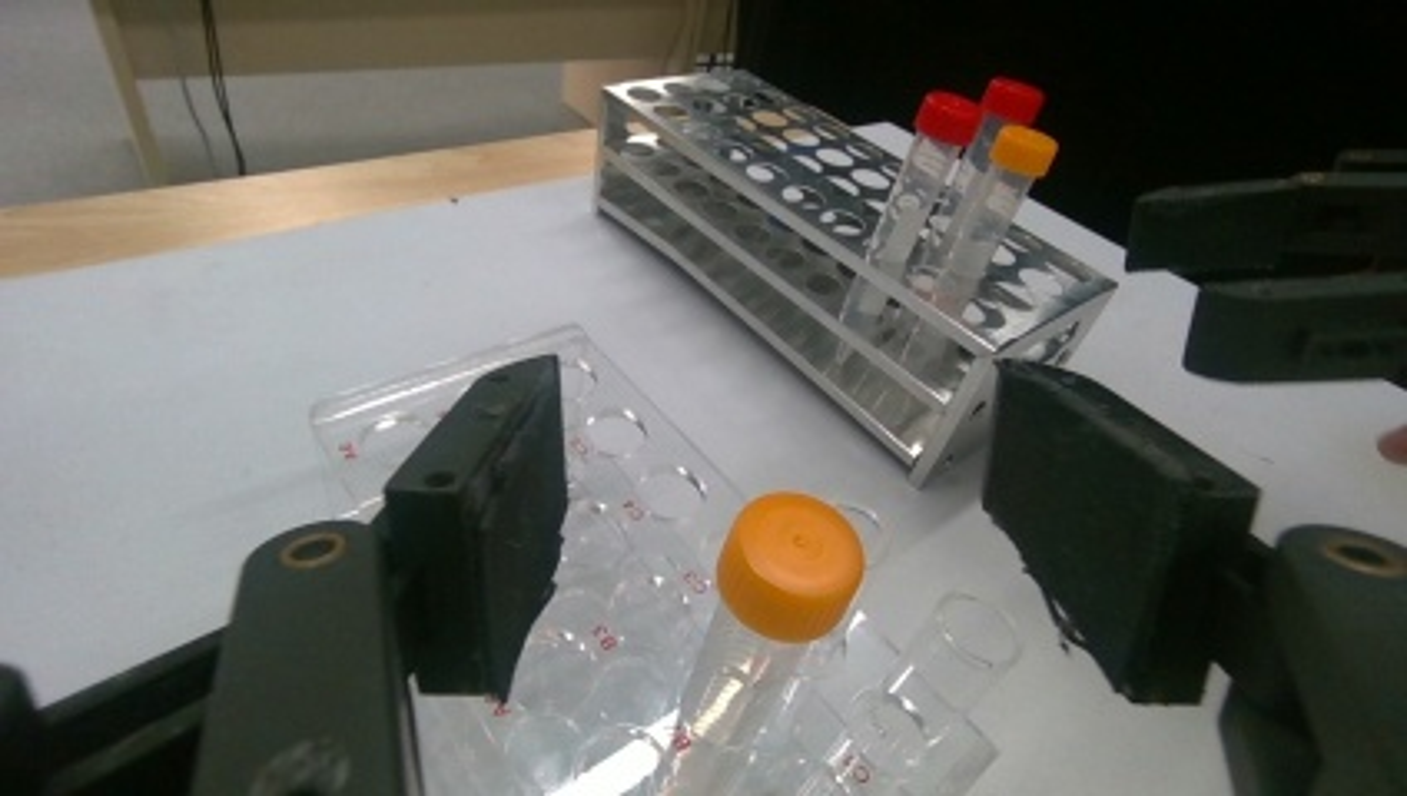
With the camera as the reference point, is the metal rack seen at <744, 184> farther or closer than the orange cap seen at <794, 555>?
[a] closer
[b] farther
b

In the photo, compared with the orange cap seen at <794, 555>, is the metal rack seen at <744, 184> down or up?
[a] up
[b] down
a

